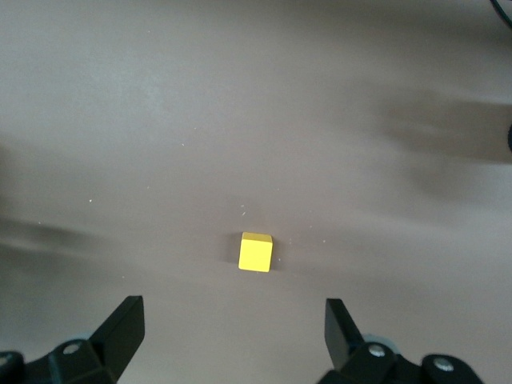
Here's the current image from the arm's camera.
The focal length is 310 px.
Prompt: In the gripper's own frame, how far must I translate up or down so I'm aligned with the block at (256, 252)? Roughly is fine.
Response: Down 0.07 m.

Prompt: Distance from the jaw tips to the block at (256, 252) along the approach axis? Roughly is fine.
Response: ~0.33 m.

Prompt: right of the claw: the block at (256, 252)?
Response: Yes.

